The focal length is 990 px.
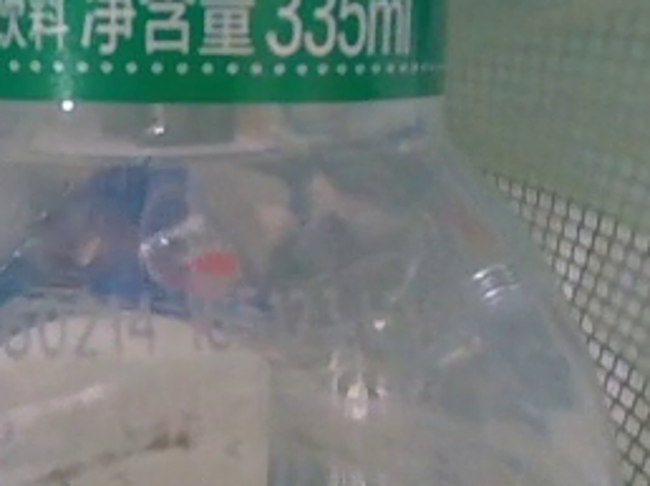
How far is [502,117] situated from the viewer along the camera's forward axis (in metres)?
0.157

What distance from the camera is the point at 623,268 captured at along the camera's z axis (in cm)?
14.5

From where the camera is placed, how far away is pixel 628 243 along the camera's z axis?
144mm

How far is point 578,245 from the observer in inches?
5.94

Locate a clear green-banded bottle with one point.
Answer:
(165, 429)

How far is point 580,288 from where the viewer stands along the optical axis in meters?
0.151

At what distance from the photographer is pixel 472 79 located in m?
0.159
